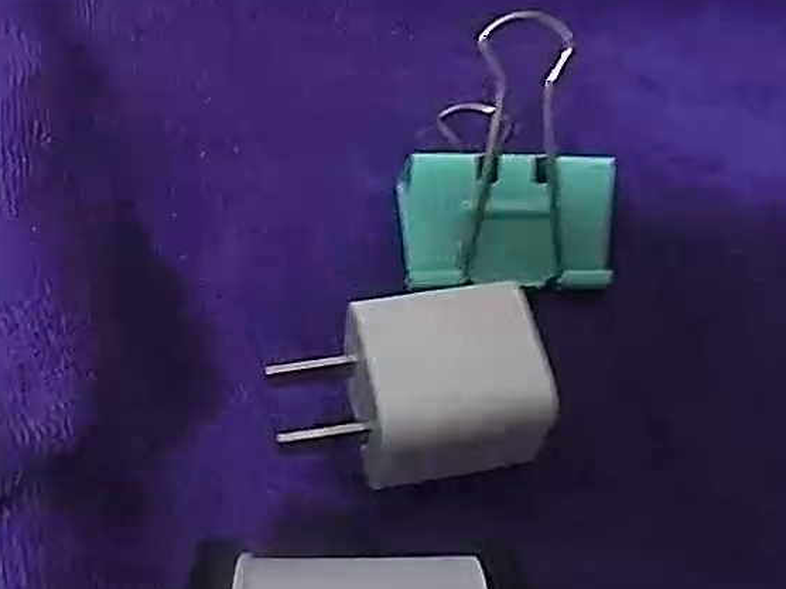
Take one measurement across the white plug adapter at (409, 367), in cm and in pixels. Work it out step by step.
Actual size ≈ 3.0 cm
Opposite edges: (397, 296), (428, 480)
Size in the image = √((428 − 397)² + (480 − 296)²) = 187 px
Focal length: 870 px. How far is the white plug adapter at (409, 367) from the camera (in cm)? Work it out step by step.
Distance from the camera = focal length × actual size / size in the image = 870 × 3.0 / 187 = 14.0 cm
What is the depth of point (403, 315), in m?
0.14
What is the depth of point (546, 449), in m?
0.15
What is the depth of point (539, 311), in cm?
16.6
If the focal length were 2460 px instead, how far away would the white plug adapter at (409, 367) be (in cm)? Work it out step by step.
Distance from the camera = focal length × actual size / size in the image = 2460 × 3.0 / 187 = 39.5 cm
